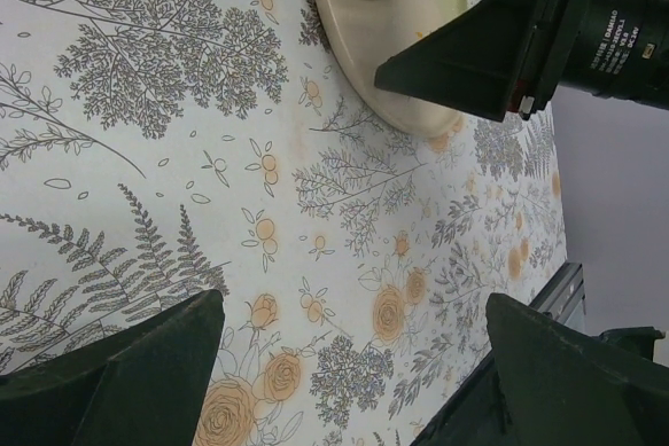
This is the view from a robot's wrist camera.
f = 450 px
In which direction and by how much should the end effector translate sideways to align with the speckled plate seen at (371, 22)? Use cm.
right 0.9 centimeters
